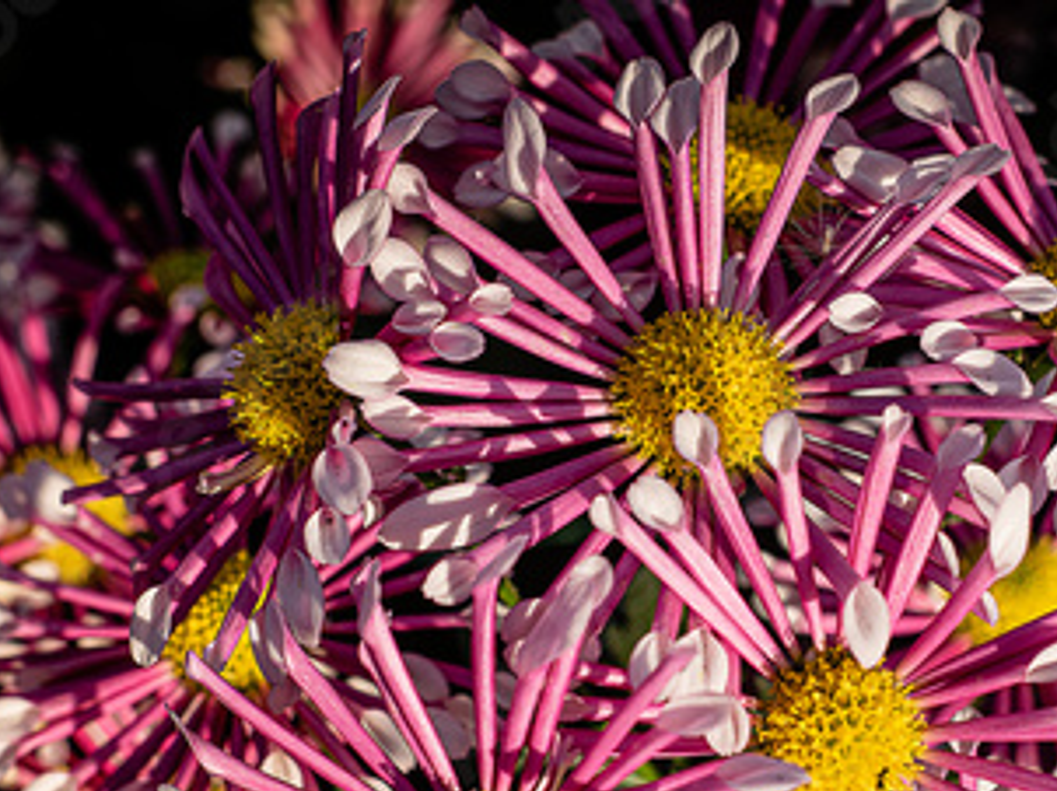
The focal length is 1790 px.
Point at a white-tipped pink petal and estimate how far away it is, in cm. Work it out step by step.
Position in the image: (446, 519)
Endpoints: (379, 533), (509, 502)
Apparent span = sqrt((509 - 379)**2 + (533 - 502)**2) = 134 px
Actual span ~ 1.2 cm
Depth = focal length * actual span / apparent span = 1790 * 1.2 / 134 = 16.0 cm
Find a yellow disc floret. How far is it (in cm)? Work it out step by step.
Position in the image: (701, 383)
Endpoints: (614, 407), (785, 365)
Apparent span = sqrt((785 - 614)**2 + (407 - 365)**2) = 176 px
Actual span ~ 1.7 cm
Depth = focal length * actual span / apparent span = 1790 * 1.7 / 176 = 17.3 cm
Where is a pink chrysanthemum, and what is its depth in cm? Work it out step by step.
Position in the image: (652, 320)
Endpoints: (365, 376), (1037, 285)
Apparent span = sqrt((1037 - 365)**2 + (376 - 285)**2) = 678 px
Actual span ~ 6.6 cm
Depth = focal length * actual span / apparent span = 1790 * 6.6 / 678 = 17.4 cm
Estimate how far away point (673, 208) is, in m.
0.18
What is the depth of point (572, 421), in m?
0.18
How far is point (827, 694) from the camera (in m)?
0.17
